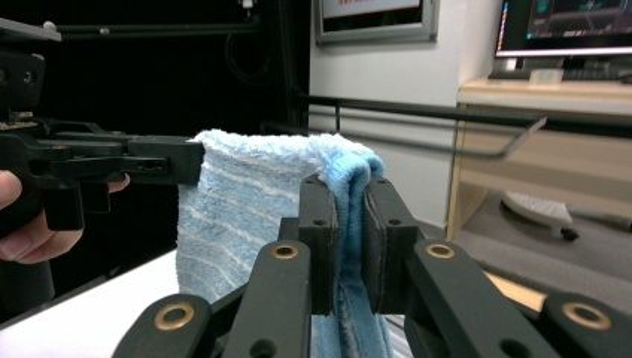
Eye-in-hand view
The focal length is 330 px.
Operator: Quick one: depth of the towel at pixel [246, 208]?
Robot: approx. 15.6 centimeters
Operator: With the surface at [298, 261] as zero, what's the depth of the surface at [438, 173]?
Robot: approx. 142.7 centimeters
Operator: what depth is the surface at [142, 245] at
Robot: approx. 150.7 centimeters
Operator: Does the camera see the surface at [419, 45] at a greater distance than the surface at [334, 75]?
Robot: nope
Operator: The surface at [88, 181] — depth?
Robot: approx. 16.8 centimeters
